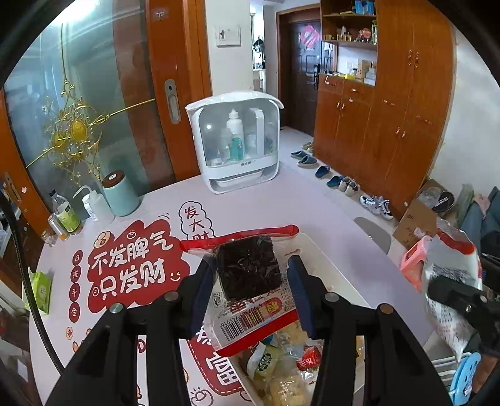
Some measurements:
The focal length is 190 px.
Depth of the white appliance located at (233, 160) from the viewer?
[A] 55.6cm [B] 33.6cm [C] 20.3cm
[A]
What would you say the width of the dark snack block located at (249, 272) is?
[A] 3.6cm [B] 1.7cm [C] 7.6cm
[A]
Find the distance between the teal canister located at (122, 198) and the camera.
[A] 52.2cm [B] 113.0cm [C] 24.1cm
[A]
